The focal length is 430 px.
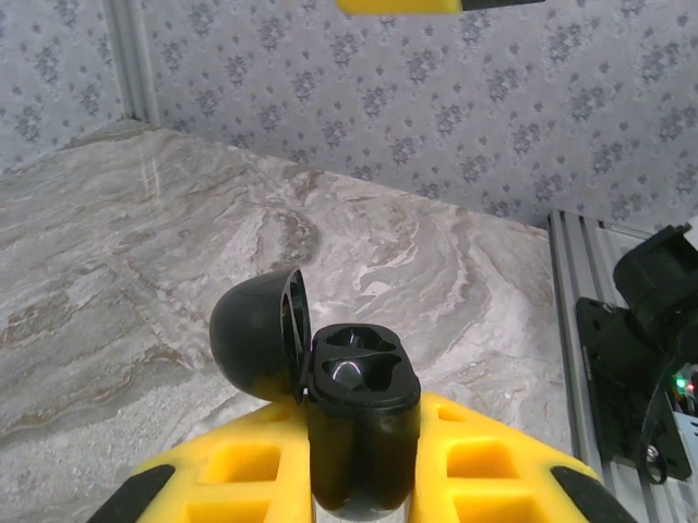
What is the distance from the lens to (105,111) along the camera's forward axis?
71.1 centimetres

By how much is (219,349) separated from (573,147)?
65.9 cm

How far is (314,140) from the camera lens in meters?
0.72

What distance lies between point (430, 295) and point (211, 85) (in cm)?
52.4

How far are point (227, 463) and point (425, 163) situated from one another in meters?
0.67

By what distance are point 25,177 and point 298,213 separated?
0.35 m

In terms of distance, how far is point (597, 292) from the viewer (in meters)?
0.52

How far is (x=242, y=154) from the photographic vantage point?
26.45 inches

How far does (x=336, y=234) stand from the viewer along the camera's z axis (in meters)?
0.54

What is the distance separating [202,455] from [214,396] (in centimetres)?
30.8

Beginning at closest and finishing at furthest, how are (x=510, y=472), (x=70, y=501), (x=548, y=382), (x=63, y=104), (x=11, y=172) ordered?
(x=510, y=472), (x=70, y=501), (x=548, y=382), (x=11, y=172), (x=63, y=104)

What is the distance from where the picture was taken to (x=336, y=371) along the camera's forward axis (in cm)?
7.9

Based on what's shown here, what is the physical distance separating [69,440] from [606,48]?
2.289 feet

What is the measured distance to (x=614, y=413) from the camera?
37.7 centimetres

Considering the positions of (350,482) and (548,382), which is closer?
(350,482)

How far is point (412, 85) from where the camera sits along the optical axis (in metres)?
0.63

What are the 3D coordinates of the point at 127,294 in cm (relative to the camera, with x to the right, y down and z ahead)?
(-22.4, 3.2, 41.9)

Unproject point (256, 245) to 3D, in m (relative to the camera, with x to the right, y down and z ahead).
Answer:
(-0.114, -0.019, 0.503)

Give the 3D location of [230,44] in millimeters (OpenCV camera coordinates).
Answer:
(-194, -342, 666)

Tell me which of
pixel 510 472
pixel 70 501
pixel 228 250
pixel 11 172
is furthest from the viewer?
pixel 11 172

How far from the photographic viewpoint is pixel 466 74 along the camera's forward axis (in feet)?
1.96

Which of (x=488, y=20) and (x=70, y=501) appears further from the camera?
(x=488, y=20)

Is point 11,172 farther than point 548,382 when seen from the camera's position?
Yes
